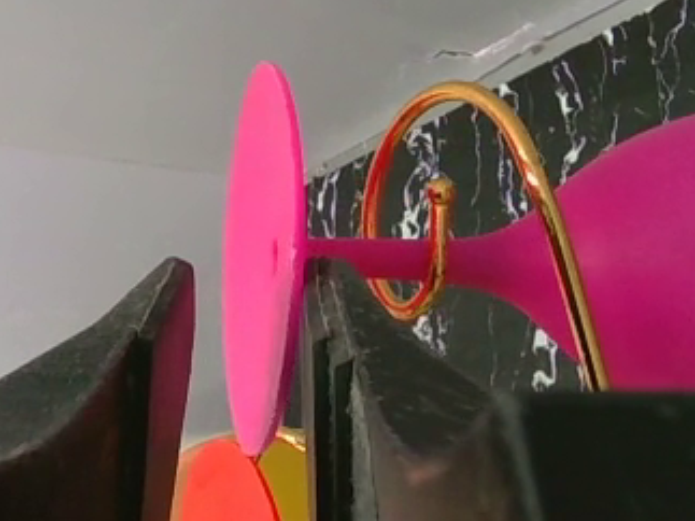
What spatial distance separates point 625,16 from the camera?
56.6cm

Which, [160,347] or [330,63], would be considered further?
[330,63]

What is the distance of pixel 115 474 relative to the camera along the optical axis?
0.259 feet

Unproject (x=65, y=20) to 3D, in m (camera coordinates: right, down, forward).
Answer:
(-0.215, -0.182, 0.619)

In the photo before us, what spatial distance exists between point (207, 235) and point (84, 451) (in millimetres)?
899

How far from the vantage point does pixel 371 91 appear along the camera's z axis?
2.486 feet

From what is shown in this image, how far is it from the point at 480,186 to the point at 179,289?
571mm

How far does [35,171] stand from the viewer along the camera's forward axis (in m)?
0.86

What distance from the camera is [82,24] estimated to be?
0.63 meters

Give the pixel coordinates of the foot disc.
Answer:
(263, 235)

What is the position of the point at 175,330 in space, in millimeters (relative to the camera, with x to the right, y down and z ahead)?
(-26, 10, 126)

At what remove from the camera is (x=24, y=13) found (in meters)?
0.60

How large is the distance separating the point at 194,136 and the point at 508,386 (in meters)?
0.41

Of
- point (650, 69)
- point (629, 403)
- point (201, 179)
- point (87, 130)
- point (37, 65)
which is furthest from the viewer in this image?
point (201, 179)

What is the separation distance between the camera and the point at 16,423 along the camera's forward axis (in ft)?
0.24

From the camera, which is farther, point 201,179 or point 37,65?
point 201,179

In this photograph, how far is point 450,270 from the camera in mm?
177

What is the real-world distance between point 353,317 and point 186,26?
574mm
